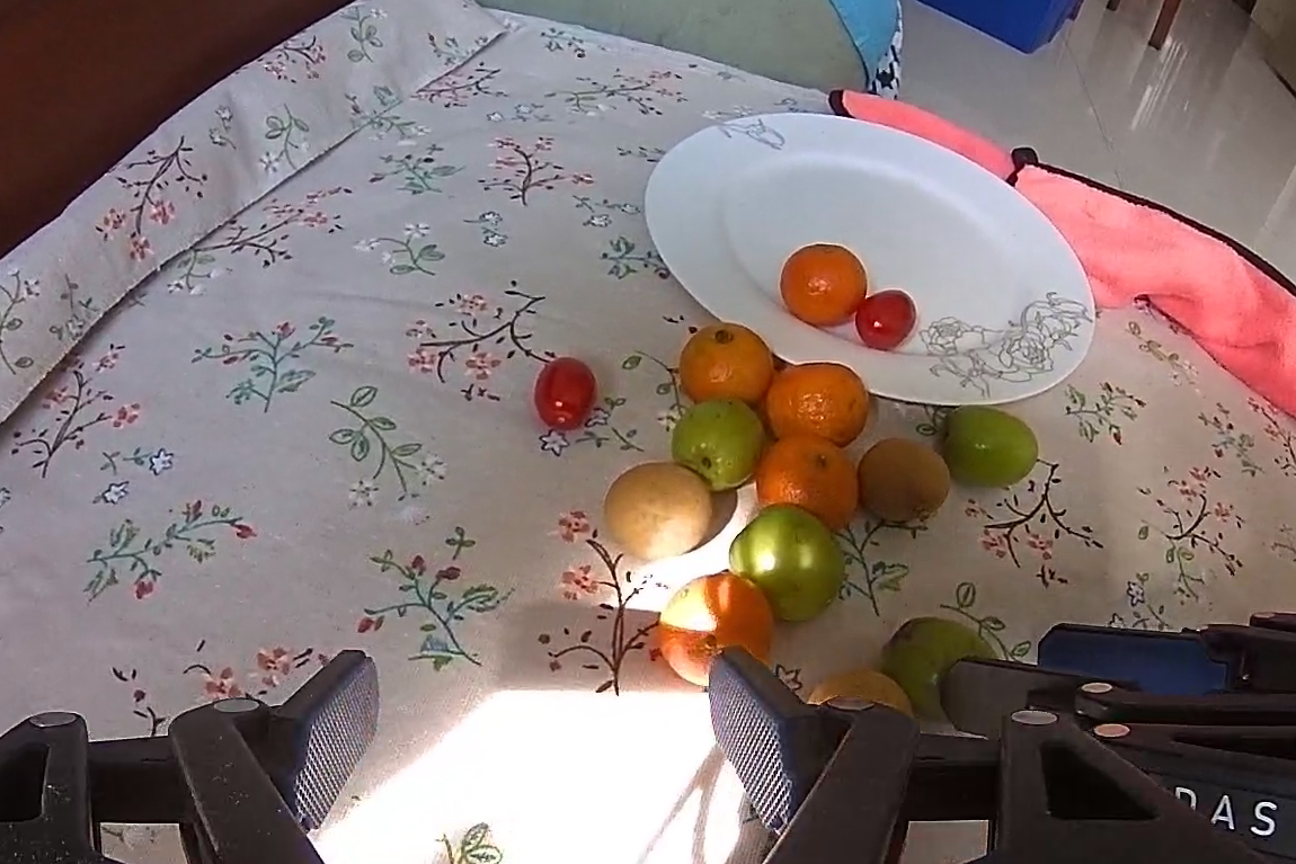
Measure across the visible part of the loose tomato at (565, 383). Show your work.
True size: about 2.5 cm
Endpoints: (565, 357), (565, 432)
Size in pixels = 432 - 357 = 75 px
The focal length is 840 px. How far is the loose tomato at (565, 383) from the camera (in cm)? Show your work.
Depth = focal length * true size / size in pixels = 840 * 2.5 / 75 = 28.0 cm
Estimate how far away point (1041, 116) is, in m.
1.268
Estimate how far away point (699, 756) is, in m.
0.210
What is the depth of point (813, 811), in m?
0.076
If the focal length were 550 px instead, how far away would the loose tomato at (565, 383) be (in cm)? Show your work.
Depth = focal length * true size / size in pixels = 550 * 2.5 / 75 = 18.3 cm
